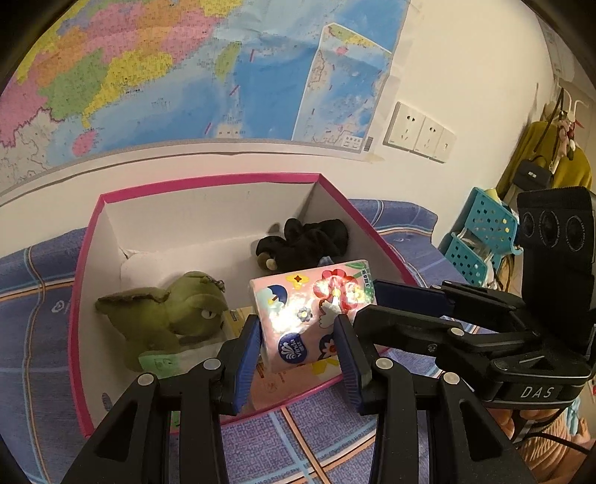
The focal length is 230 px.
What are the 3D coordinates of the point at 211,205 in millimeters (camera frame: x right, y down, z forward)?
(-111, -69, 267)

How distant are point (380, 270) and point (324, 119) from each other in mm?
219

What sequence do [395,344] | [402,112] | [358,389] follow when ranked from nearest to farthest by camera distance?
[358,389] → [395,344] → [402,112]

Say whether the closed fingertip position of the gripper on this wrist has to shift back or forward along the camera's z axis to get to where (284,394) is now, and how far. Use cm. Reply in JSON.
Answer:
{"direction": "forward", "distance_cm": 4.3}

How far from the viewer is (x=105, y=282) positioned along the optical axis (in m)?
0.173

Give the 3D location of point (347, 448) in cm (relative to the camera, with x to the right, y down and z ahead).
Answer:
(4.8, 18.5, 16.7)

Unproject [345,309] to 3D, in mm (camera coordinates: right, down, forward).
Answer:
(26, 28, 128)

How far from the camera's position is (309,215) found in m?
0.345

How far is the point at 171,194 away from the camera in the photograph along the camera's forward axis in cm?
22.8

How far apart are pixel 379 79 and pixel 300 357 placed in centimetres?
37.2

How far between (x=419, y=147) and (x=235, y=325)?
458 mm

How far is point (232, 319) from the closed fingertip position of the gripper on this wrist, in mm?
84

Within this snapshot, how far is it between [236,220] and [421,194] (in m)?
0.460

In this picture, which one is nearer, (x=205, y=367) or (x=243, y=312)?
(x=205, y=367)

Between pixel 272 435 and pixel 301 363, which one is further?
pixel 272 435

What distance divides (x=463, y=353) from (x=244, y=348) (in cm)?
9.1

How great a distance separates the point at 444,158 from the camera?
0.441m

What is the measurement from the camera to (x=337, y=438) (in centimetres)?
17.5

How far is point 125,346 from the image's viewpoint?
14.5 centimetres

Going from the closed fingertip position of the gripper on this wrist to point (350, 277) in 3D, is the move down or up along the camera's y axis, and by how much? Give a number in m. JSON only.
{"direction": "up", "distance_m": 0.025}

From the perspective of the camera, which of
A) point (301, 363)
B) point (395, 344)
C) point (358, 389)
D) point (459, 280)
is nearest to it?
point (358, 389)

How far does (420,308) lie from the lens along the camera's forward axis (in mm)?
129

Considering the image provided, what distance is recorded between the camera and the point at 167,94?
16.8 centimetres

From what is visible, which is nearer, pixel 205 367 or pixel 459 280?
pixel 205 367

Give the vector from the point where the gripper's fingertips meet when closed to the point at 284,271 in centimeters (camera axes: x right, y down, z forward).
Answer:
(-1.7, -2.1, 14.2)

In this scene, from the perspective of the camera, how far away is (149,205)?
0.222 m

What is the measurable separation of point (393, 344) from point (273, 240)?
0.754 ft
